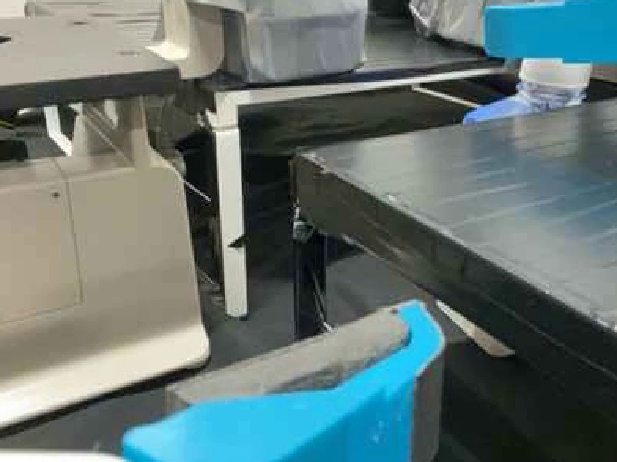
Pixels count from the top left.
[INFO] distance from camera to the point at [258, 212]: 614 mm
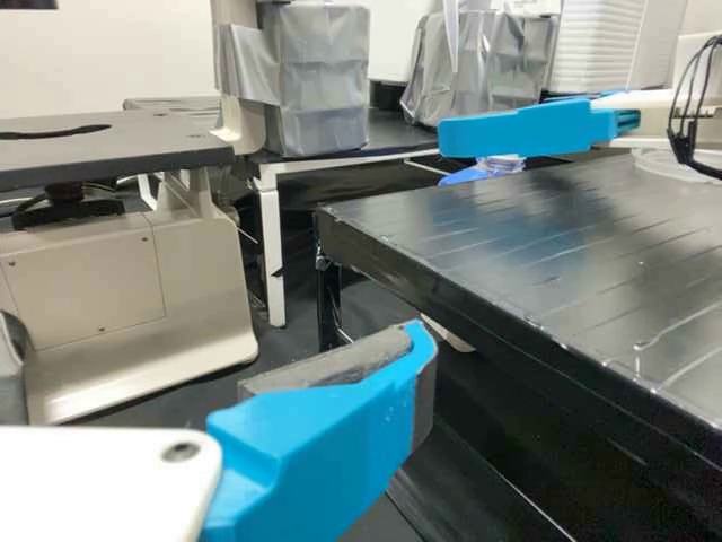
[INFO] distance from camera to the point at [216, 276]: 386 mm
